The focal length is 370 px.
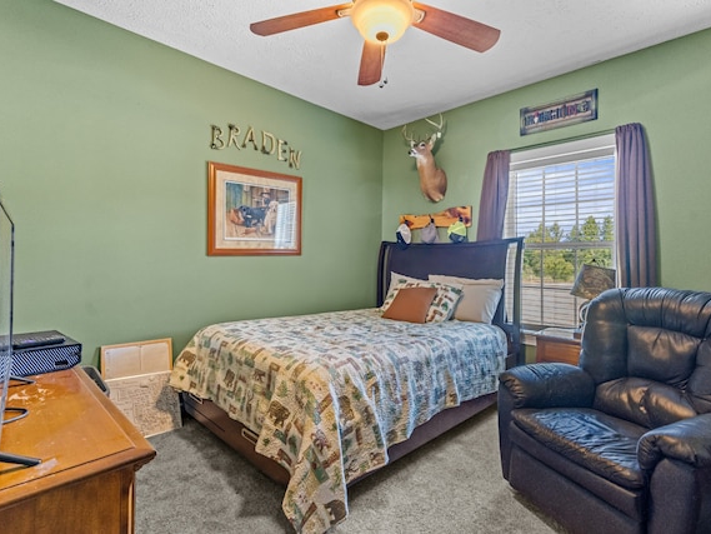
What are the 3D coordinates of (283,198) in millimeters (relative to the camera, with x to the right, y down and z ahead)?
(-700, -665, 3603)

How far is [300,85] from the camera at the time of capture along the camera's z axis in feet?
11.4

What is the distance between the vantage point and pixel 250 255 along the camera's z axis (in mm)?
3416

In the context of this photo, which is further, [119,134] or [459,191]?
[459,191]

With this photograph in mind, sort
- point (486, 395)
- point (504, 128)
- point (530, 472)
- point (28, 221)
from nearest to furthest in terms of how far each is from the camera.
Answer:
point (530, 472) → point (28, 221) → point (486, 395) → point (504, 128)

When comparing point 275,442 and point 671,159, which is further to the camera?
point 671,159

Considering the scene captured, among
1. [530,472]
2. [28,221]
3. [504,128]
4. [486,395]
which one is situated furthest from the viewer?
[504,128]

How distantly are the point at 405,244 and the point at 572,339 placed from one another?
1981mm

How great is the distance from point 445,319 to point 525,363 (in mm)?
895

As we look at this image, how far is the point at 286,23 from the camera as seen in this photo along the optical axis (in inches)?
78.6

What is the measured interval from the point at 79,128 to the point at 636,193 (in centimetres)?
397

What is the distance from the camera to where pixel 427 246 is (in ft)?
13.1

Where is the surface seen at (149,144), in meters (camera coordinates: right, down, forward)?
(-1.55, -0.92, 2.83)

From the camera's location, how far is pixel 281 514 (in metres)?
1.86

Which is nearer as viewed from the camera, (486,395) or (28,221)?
(28,221)

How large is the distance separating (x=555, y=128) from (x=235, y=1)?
8.84 ft

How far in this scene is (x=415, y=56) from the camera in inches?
116

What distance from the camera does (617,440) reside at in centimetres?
165

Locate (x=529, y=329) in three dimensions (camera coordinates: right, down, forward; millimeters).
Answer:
(1640, 590, 3453)

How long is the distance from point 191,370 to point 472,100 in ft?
11.7

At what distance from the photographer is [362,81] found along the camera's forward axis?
2.60 meters

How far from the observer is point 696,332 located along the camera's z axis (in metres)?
1.88

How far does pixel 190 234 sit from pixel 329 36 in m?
1.84
